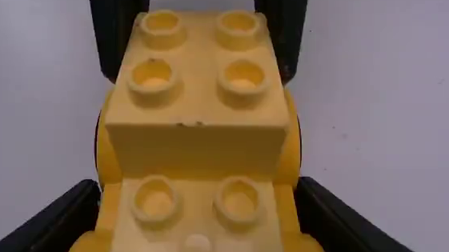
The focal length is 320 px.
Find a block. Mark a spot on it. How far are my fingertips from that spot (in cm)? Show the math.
Where the fingertips would meet: pixel (197, 196), depth ≈ 9.5 cm
Block: pixel (198, 66), depth ≈ 6.7 cm
Forward = object depth - fingertip depth = 6.7 - 9.5 = -2.8 cm
Right of the fingertips ≈ 0.0 cm
Down from the fingertips ≈ -3.8 cm
Straight-line distance = √(forward² + right² + down²) = √((-2.8)² + 0.0² + (-3.8)²) = 4.7 cm
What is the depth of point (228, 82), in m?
0.06
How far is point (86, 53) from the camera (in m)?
0.16
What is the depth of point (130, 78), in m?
0.06
